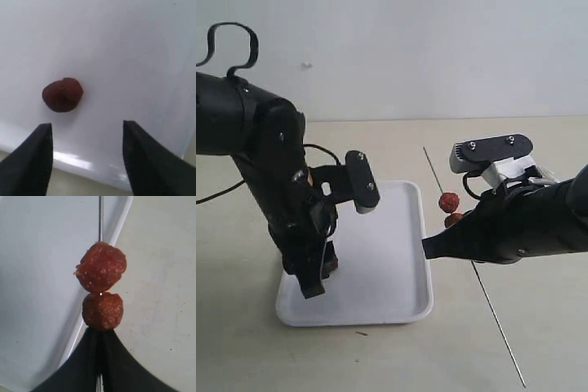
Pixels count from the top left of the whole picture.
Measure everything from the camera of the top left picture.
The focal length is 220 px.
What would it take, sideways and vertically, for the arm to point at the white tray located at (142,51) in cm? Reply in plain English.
Aligning the claw with the white tray located at (142,51) in the tool frame takes 3.8 cm right and 3.8 cm up.
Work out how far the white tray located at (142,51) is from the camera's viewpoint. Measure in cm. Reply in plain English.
The camera's distance to the white tray located at (142,51) comes out to 14.9 cm.
